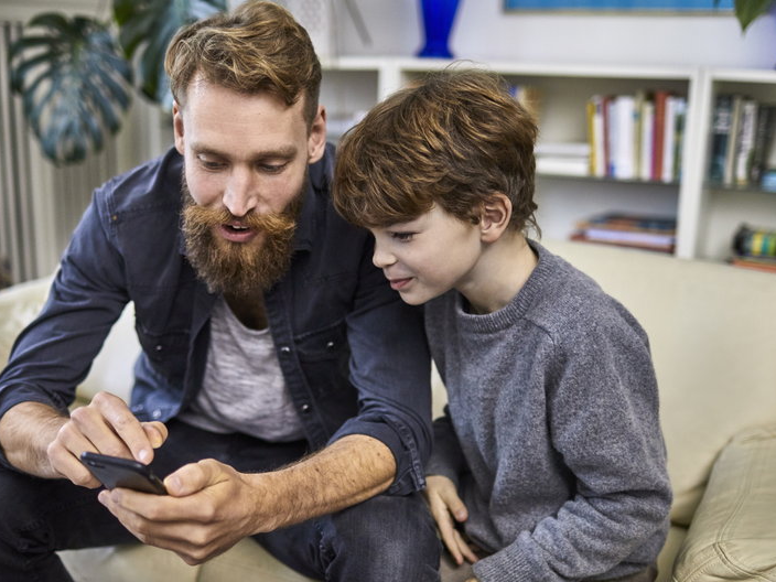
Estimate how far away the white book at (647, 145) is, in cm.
276.6
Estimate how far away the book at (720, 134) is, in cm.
268.9
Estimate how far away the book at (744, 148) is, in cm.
268.0
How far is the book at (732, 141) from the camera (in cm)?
268.2
